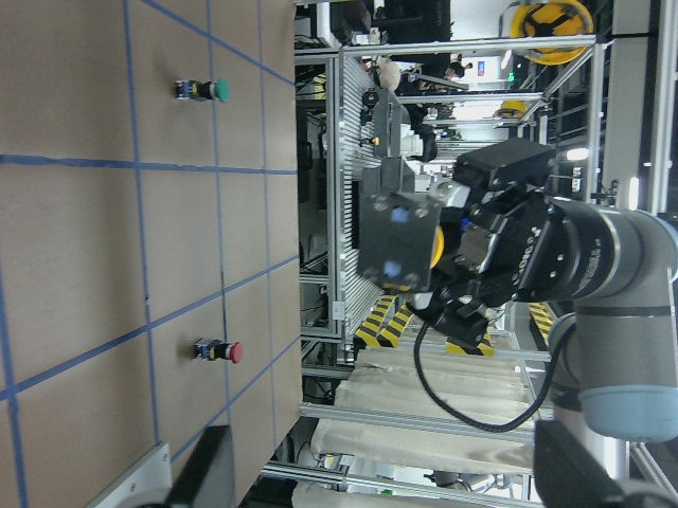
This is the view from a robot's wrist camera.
camera to the point at column 193, row 214 distance pls
Approximately 85.2 cm
What depth would a depth sensor at the camera report for the point at column 277, row 25?
Approximately 118.7 cm
please estimate depth for the point at column 247, row 412
Approximately 111.5 cm
Checking: how far is the point at column 155, row 274 from the point at column 277, row 25?
Approximately 74.0 cm
Which is at a greater distance from the camera, the point at column 32, row 105 or the point at column 155, row 274?
The point at column 155, row 274
From where this photo was taken, how far away is the point at column 228, row 415?
Approximately 102.5 cm
Where along the depth axis is the point at column 73, row 173, counting from the camera?
Approximately 58.4 cm
